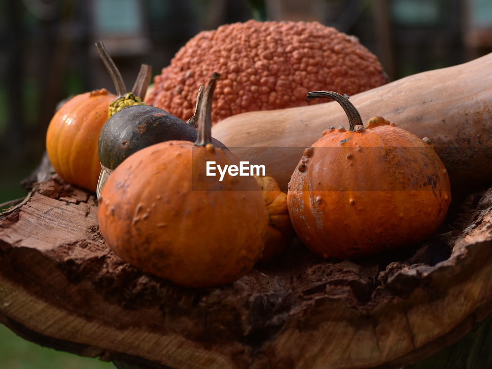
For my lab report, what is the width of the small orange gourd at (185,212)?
Approximately 4.0 in
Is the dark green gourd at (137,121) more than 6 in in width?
No
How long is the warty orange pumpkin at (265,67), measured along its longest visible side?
Approximately 7.8 in
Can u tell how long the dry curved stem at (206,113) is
Approximately 1.8 in
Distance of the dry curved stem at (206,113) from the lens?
Approximately 21.9 in
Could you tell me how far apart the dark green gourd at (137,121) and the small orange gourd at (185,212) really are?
Approximately 4.2 in
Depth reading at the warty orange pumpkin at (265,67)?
Approximately 30.4 in
